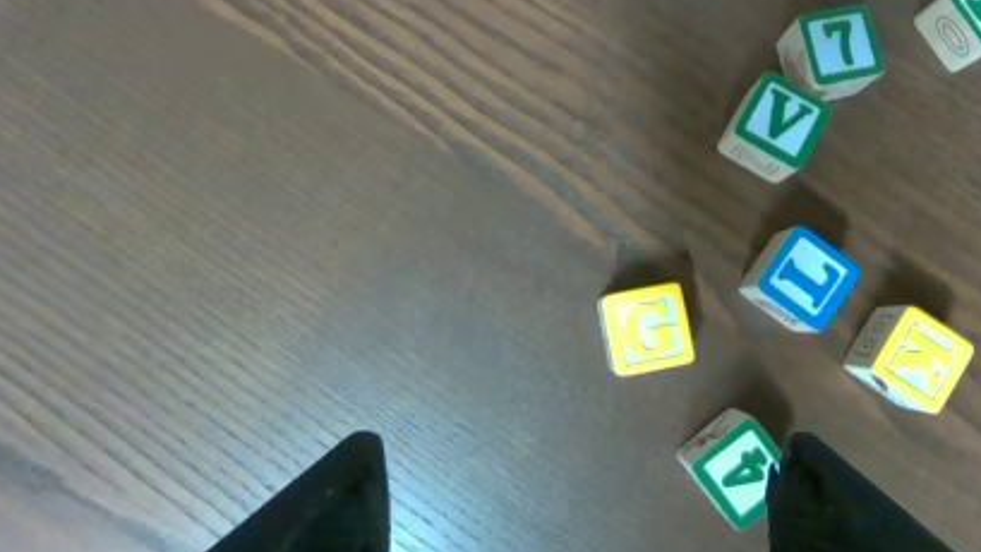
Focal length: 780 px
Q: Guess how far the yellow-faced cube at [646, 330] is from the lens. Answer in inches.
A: ~11.4 inches.
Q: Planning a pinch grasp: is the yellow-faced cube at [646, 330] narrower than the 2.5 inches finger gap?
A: Yes.
